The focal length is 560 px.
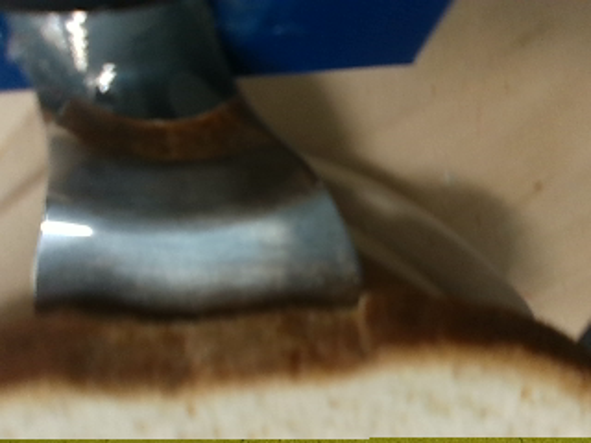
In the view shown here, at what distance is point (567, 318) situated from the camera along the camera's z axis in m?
0.129

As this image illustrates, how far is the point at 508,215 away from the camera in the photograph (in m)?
0.118

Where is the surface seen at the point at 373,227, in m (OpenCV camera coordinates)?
(0.012, 0.002, 0.096)

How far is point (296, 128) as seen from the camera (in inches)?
4.06

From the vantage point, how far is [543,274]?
12.4cm

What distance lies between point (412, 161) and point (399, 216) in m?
0.016

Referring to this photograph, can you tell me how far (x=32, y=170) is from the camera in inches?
3.22

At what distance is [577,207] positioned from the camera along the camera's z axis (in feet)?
0.394

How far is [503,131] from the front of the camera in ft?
0.365

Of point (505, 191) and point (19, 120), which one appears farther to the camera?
point (505, 191)

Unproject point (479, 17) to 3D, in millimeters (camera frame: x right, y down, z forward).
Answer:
(32, -36, 103)

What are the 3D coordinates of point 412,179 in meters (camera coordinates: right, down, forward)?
(0.021, -0.008, 0.111)

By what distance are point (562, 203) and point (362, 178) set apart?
4.5cm

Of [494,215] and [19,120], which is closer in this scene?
[19,120]

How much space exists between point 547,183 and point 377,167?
0.037 meters

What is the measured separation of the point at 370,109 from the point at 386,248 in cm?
2.7

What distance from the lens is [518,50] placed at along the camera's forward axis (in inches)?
4.19

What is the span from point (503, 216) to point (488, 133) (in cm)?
1.8

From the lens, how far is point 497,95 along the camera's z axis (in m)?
0.108
